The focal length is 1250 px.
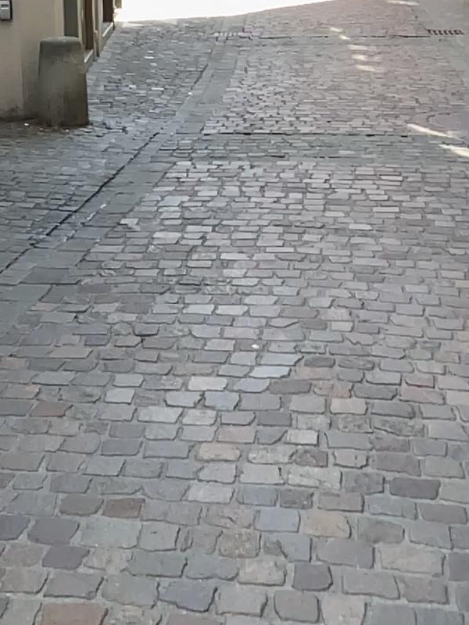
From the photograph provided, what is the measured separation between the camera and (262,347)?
154 inches

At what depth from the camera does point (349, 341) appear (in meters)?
3.96

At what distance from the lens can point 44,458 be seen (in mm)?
3116

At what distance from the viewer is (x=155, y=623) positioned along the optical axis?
241cm

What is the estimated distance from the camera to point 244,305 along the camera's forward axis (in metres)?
4.31

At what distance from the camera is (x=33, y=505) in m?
2.87

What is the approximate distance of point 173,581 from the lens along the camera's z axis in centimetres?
256

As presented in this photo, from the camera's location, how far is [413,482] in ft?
9.91
